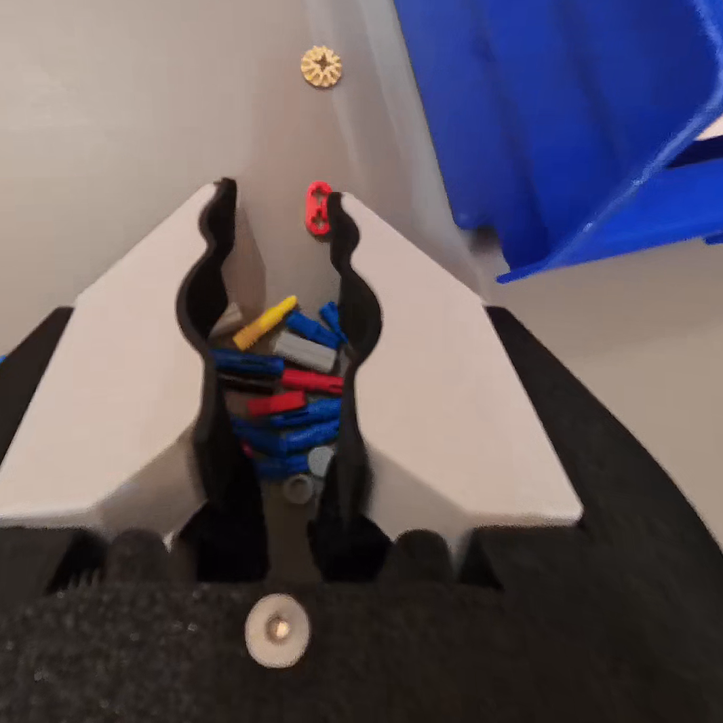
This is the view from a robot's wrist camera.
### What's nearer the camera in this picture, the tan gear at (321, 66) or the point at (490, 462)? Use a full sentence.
Of the tan gear at (321, 66) and the point at (490, 462), the camera is closer to the point at (490, 462).

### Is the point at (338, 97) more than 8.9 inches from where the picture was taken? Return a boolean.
False

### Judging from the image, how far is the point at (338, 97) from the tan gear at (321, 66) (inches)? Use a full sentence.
The real-world distance between the point at (338, 97) and the tan gear at (321, 66) is approximately 0.4 inches.

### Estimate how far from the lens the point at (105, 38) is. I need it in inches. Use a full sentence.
The range from the camera to the point at (105, 38) is 5.4 inches.

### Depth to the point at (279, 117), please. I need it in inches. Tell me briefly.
The depth of the point at (279, 117) is 6.0 inches.

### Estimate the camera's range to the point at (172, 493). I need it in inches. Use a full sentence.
The camera sees the point at (172, 493) at a depth of 2.8 inches.

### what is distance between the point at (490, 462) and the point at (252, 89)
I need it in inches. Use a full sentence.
From the point at (490, 462) to the point at (252, 89) it is 5.1 inches.

